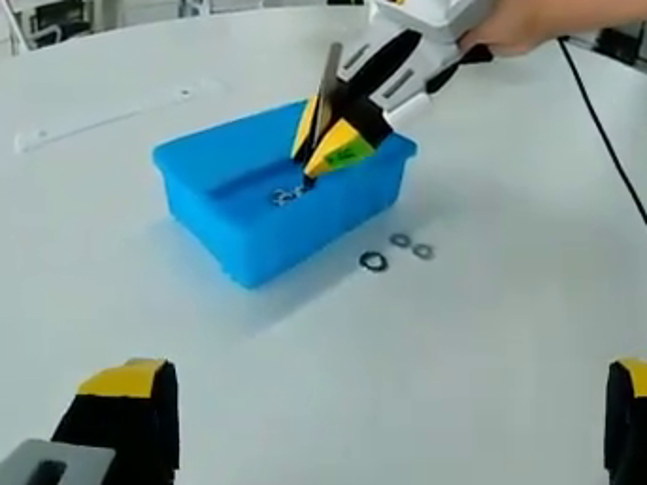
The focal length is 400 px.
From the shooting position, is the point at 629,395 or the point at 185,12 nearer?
the point at 629,395

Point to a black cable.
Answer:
(632, 191)

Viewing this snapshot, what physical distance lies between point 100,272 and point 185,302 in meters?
0.07

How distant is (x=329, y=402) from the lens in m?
0.19

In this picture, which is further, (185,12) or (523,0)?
(185,12)

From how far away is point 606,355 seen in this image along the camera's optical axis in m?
0.20

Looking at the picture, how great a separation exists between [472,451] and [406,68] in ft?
0.75

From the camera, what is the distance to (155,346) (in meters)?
0.20

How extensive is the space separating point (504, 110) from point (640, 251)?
1.060 feet

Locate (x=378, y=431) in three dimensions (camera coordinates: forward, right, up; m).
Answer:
(0.176, 0.023, -0.092)

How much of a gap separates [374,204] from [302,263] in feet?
0.25

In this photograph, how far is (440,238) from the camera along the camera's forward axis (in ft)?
0.95

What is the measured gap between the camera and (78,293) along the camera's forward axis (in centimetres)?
22.3

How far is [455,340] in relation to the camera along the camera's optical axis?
0.716 ft

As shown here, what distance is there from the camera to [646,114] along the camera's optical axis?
2.103 feet

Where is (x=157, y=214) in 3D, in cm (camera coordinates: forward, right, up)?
(29.0, -12.9, 1.8)

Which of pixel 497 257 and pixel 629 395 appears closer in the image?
pixel 629 395

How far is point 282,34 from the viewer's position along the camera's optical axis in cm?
78.2
